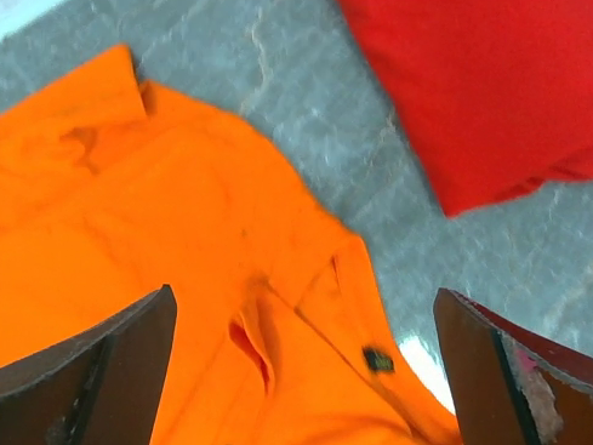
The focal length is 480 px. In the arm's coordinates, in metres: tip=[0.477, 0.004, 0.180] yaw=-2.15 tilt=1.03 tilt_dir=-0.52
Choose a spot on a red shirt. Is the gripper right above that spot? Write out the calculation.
Red shirt: at (507, 52)
Where the gripper would land: (328, 307)
Offset right in the image ≈ 0.115 m
Offset up in the image ≈ 0.158 m
Image right, in the arm's axes = (cos(yaw), sin(yaw)) = (cos(-2.15), sin(-2.15)) = (-0.547, -0.837)
Image up, in the arm's axes = (-sin(yaw), cos(yaw)) = (0.837, -0.547)
Move = offset right · image right + offset up · image up = 0.115 · (-0.547, -0.837) + 0.158 · (0.837, -0.547) = (0.069, -0.183) m
Target = tip + move = (0.477, 0.004) + (0.069, -0.183) = (0.546, -0.179) m
Distance to move = √(0.069² + (-0.183)²) = 0.196 m
Lined up (within 0.02 m)? 0.196 ≥ 0.02, so no
